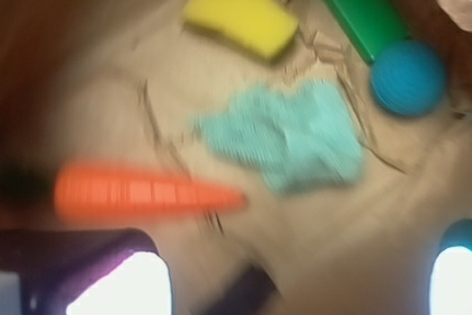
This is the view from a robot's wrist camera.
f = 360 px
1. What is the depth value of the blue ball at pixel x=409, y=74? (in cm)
18.6 cm
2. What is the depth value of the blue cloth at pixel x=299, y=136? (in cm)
17.8 cm
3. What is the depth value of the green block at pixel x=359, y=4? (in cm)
20.6 cm
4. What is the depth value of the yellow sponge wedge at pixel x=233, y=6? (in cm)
19.0 cm
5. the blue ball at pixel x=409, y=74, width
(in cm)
3.9 cm
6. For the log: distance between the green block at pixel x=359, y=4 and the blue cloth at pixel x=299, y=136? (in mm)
87 mm
